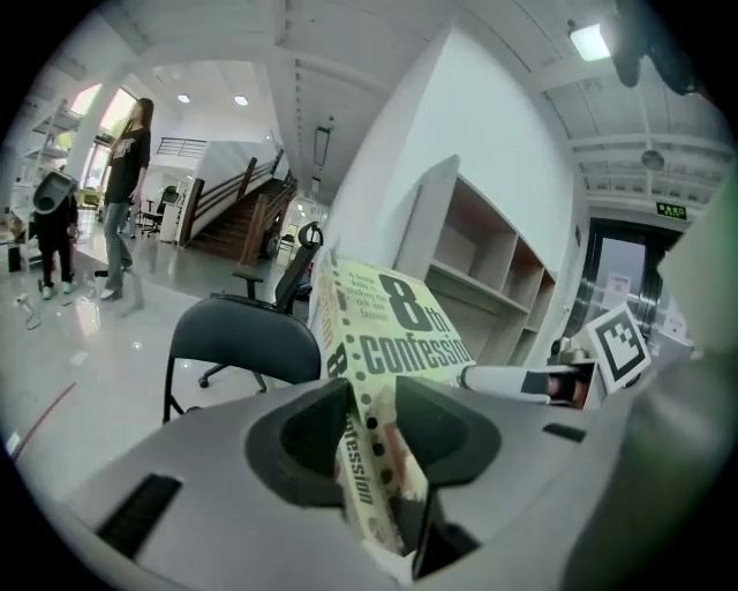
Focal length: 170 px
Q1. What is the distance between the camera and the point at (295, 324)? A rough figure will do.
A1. The camera is 0.45 m from the point at (295, 324).

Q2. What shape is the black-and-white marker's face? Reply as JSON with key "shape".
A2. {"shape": "square"}

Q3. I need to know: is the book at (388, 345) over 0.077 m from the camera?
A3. yes

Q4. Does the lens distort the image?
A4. Yes, it has strong fisheye distortion with dark corners.

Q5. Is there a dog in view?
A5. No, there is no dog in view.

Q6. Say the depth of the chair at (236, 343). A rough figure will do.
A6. Somewhere near 0.38 m.

